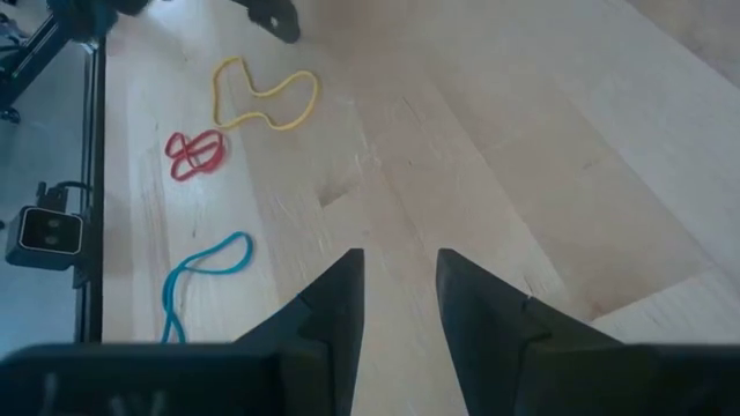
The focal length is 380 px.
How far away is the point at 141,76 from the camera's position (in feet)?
1.37

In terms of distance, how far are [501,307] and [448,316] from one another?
3.0cm

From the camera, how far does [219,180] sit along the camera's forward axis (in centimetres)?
28.8

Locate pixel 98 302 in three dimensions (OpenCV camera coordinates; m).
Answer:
(-0.233, 0.082, 0.322)

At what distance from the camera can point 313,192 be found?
9.28 inches

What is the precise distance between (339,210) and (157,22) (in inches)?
15.22

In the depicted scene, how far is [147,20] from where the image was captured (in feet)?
1.50

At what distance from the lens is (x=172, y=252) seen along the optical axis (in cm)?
29.0

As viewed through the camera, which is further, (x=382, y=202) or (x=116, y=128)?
(x=116, y=128)

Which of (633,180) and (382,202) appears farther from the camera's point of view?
(382,202)

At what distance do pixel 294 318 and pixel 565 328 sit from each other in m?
0.05

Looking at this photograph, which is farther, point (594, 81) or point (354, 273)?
point (594, 81)

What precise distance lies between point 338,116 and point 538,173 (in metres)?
0.13

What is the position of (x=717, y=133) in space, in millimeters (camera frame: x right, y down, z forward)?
(134, -29, 142)

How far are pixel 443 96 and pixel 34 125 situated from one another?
2.051 ft

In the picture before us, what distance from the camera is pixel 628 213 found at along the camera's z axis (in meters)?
0.15

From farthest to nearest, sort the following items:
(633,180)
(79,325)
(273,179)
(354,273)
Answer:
1. (79,325)
2. (273,179)
3. (633,180)
4. (354,273)

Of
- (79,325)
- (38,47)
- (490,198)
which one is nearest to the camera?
(490,198)

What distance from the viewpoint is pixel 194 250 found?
0.28m

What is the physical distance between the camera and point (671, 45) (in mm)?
160

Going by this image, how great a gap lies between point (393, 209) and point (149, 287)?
213 millimetres

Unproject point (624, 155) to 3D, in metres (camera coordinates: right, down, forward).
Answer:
(0.108, -0.022, 0.156)

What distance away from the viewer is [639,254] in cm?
14.3
